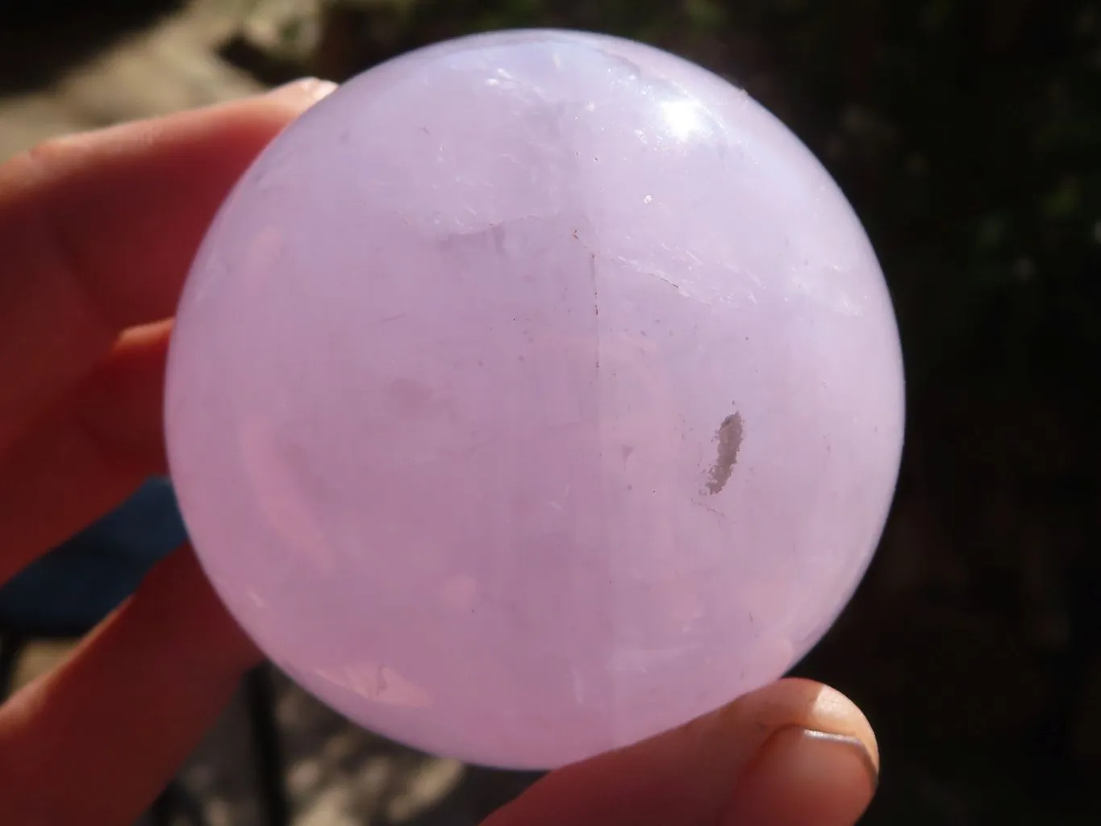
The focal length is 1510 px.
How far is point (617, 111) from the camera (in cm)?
13.2
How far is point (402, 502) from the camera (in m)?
0.122
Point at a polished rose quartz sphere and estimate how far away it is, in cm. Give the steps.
Pixel: (536, 400)
Edges: (201, 554), (866, 240)
Span in pixels = sqrt((866 - 201)**2 + (554 - 240)**2) = 735 px
True span ~ 6.2 cm
Depth = focal length * true span / span in pixels = 1510 * 6.2 / 735 = 12.7 cm
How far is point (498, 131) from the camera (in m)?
0.130
